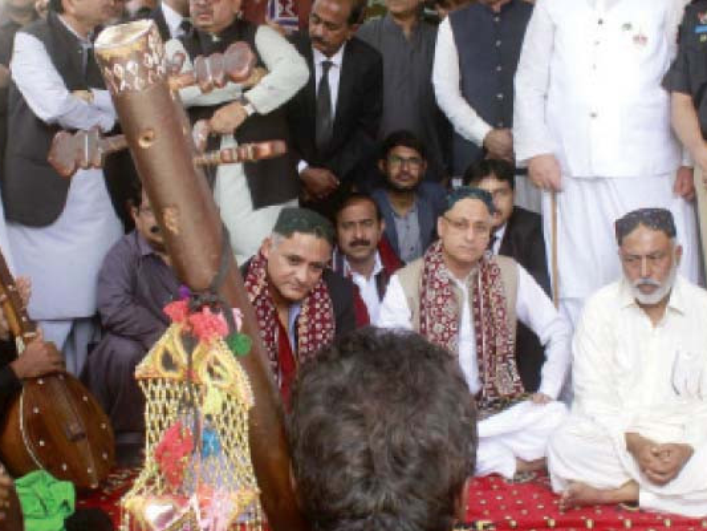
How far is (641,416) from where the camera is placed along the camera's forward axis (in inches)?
187

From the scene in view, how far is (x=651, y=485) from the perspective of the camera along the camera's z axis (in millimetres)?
4534

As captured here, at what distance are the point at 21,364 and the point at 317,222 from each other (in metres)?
1.05

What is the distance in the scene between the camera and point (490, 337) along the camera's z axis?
5.22m

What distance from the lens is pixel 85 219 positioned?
5.45 meters

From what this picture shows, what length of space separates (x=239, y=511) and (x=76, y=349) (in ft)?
11.2

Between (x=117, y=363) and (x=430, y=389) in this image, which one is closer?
(x=430, y=389)

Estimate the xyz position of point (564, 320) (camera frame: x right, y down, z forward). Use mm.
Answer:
(790, 206, 5314)

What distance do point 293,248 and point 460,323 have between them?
33.4 inches

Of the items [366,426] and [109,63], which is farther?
[109,63]

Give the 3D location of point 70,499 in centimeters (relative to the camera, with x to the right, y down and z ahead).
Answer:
(-85, 70, 430)

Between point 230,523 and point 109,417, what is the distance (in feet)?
10.2

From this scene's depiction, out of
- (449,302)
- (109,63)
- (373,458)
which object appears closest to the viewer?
(373,458)

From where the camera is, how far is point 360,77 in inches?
238

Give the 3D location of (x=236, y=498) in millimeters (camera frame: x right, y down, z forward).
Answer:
(-183, 365, 2247)

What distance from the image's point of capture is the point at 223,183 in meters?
5.42

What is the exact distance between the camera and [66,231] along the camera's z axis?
5415 millimetres

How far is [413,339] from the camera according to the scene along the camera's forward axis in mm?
1912

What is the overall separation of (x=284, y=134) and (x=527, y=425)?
153 cm

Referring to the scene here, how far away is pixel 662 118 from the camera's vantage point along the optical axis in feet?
17.5

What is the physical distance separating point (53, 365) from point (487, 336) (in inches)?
62.4

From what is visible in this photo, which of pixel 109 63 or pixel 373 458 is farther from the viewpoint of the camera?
pixel 109 63

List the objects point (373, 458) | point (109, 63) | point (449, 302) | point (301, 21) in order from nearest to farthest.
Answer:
1. point (373, 458)
2. point (109, 63)
3. point (449, 302)
4. point (301, 21)
